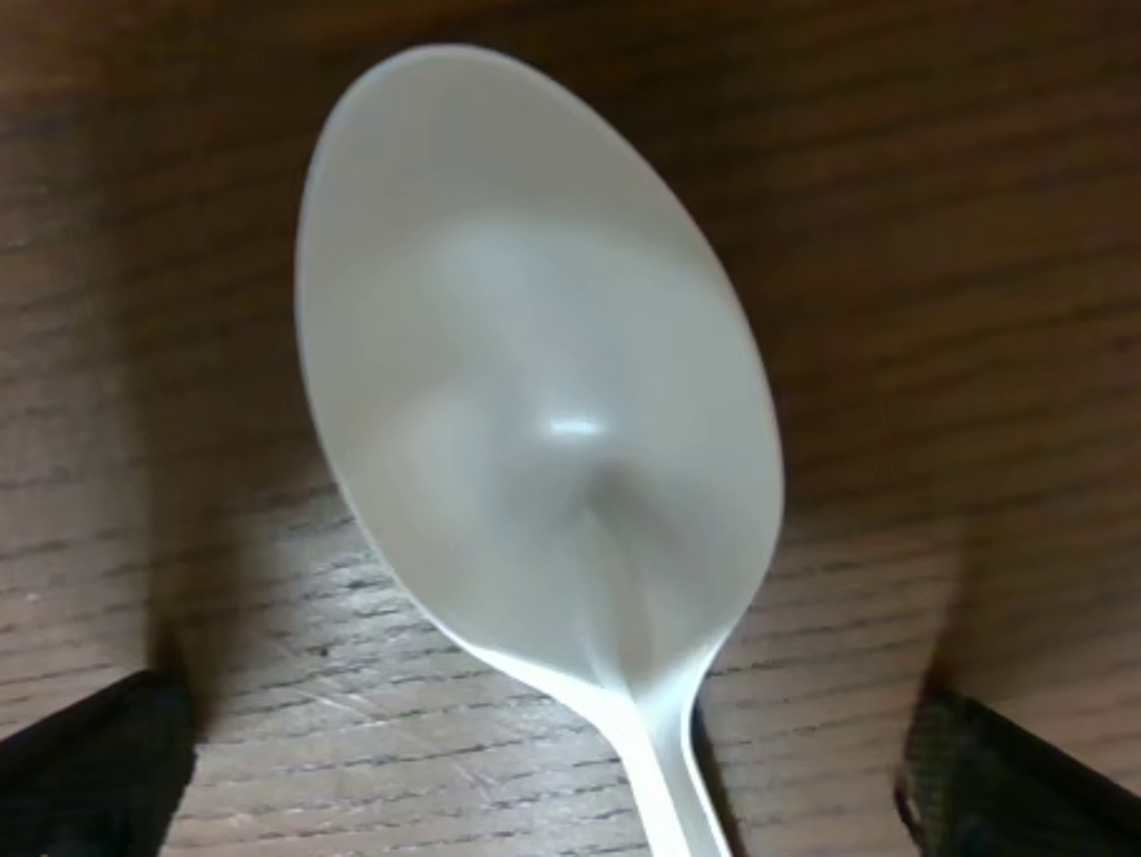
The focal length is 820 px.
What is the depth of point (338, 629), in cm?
9.1
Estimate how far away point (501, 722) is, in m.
0.096
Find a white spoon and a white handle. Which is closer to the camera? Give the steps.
White spoon: at (536, 385), depth ≈ 7.7 cm
White handle: at (692, 855), depth ≈ 9.9 cm
Compare the depths: 7.7 < 9.9
Answer: white spoon
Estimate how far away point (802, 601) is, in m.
0.088
